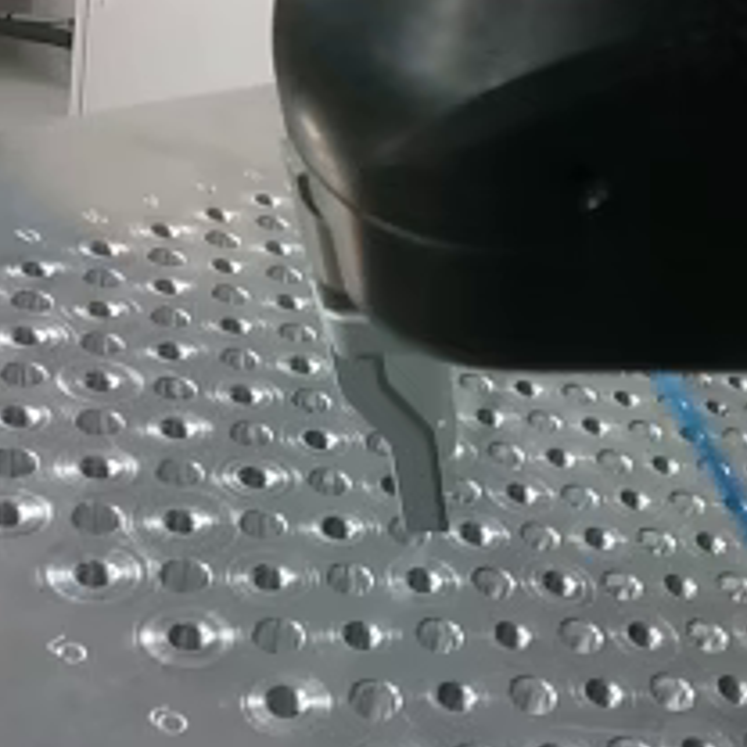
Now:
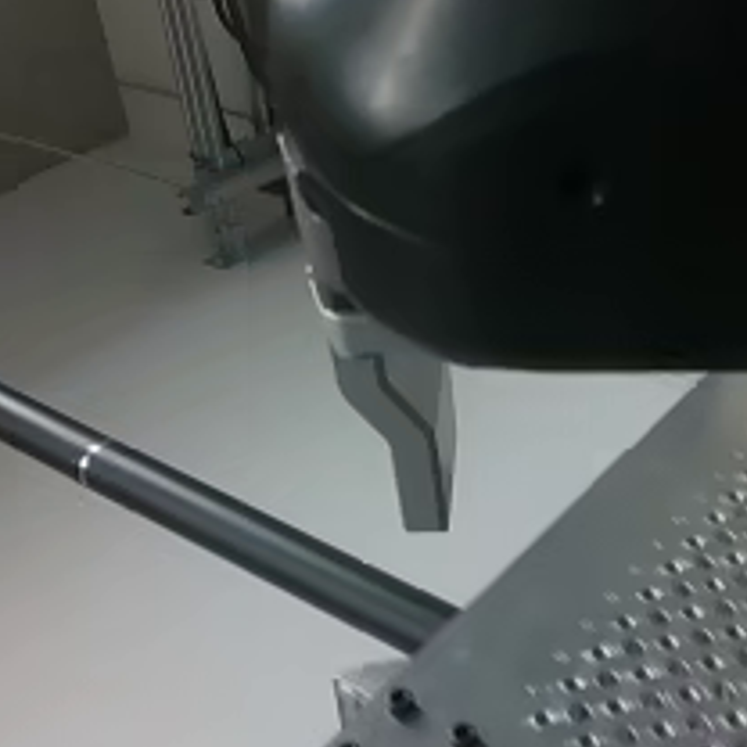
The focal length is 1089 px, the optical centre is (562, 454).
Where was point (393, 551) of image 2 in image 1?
out of view
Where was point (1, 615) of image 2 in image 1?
out of view
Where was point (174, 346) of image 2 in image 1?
out of view
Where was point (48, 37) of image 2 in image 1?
out of view
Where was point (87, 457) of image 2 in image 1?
out of view
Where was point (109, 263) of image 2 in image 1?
out of view
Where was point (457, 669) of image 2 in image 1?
out of view
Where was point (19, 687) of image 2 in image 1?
out of view
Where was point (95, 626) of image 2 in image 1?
out of view
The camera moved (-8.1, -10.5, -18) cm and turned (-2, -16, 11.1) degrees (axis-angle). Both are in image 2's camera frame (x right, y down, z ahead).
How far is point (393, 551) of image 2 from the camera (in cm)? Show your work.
In image 1: out of view, so can't triangulate
Depth by eye ~ 149.4 cm
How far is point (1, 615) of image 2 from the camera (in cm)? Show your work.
In image 1: out of view, so can't triangulate
Depth by eye ~ 149.6 cm
